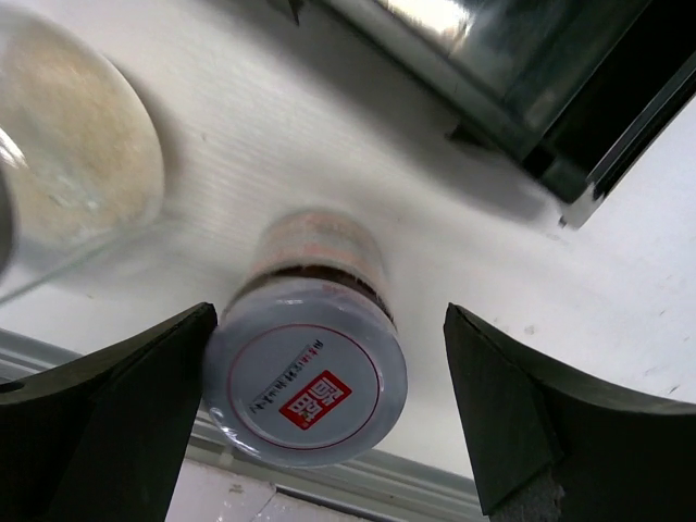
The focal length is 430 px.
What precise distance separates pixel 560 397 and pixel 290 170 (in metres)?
0.151

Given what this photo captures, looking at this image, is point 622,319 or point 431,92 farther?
point 622,319

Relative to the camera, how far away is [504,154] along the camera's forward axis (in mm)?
119

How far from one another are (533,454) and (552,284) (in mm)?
157

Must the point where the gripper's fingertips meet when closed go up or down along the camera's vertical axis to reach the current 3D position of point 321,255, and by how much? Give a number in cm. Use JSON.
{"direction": "up", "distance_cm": 2.1}

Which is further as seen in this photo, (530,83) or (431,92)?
(530,83)

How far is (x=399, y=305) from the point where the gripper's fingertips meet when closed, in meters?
0.077

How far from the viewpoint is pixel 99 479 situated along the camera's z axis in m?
0.080

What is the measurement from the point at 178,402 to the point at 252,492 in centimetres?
17.1

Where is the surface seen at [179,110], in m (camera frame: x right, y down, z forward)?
(-0.073, -0.068, 0.183)

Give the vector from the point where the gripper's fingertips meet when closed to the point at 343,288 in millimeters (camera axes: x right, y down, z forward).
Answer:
(5, -11, -29)

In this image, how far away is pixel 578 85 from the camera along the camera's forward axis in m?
0.180

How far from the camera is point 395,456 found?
259 millimetres

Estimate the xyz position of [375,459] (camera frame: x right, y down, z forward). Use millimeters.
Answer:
(17, 118, 260)

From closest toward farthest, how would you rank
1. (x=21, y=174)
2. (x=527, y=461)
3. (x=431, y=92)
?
1. (x=527, y=461)
2. (x=431, y=92)
3. (x=21, y=174)

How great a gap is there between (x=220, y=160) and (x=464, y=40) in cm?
11.6

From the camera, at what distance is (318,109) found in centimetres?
18.4

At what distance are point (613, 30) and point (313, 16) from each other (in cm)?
12.3

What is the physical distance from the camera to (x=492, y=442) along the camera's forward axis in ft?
0.336

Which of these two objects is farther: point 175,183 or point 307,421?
point 175,183

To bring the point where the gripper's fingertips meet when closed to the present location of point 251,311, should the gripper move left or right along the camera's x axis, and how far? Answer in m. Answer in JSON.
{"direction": "left", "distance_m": 0.019}

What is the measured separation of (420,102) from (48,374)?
16.3 cm

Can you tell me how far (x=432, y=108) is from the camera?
184mm

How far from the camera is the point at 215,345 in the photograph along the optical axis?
0.117 m

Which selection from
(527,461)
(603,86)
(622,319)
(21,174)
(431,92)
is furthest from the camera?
(622,319)

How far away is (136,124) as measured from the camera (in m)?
0.183

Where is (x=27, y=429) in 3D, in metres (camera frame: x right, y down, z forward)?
(-0.047, 0.024, 0.062)
